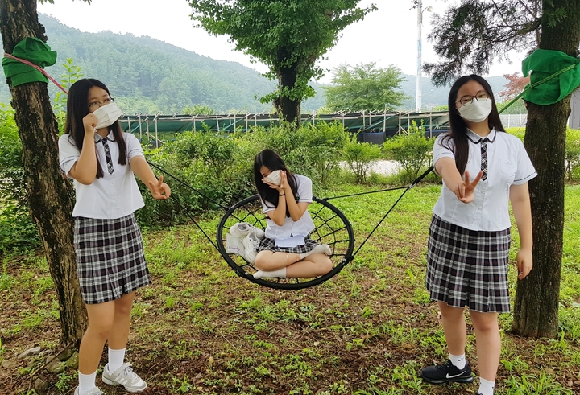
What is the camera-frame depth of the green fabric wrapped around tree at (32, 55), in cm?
173.8
